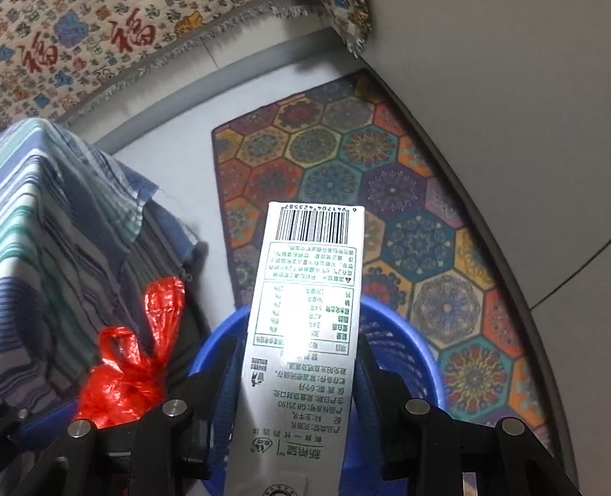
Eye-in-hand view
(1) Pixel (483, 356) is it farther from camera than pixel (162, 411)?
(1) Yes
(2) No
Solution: (1)
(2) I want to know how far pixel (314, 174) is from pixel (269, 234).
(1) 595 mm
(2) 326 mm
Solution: (1)
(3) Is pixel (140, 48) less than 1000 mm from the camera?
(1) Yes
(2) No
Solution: (1)
